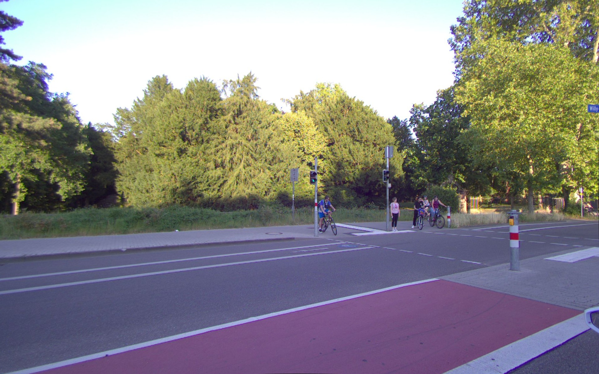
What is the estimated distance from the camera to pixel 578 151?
25.8 metres

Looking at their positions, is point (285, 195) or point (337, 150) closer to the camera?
point (285, 195)

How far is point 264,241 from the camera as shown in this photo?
38.6ft

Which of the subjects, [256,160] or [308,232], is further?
[256,160]

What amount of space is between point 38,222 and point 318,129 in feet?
113

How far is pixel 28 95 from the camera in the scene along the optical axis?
108ft

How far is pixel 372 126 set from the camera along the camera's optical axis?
129 ft

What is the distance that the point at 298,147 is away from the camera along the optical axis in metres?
39.1

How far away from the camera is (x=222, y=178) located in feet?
115

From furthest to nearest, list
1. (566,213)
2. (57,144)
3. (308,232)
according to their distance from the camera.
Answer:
(57,144) → (566,213) → (308,232)

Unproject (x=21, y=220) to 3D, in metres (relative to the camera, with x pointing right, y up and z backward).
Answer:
(-11.55, -1.23, -12.67)

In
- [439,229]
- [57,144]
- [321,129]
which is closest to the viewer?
[439,229]

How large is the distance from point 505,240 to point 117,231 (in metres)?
14.5

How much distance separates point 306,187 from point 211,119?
16564mm

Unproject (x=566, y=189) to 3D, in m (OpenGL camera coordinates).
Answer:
(26.63, -0.06, -30.92)

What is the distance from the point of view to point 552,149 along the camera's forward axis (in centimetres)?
2731

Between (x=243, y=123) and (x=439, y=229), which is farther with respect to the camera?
(x=243, y=123)

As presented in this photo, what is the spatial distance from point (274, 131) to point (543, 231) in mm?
26997

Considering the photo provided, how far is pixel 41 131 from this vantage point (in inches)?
1148

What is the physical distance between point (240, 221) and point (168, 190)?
16.7 meters

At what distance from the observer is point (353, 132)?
41139mm

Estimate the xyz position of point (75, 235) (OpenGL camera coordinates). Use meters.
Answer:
(-9.20, -1.80, -12.51)

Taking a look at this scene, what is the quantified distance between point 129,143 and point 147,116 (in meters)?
5.23
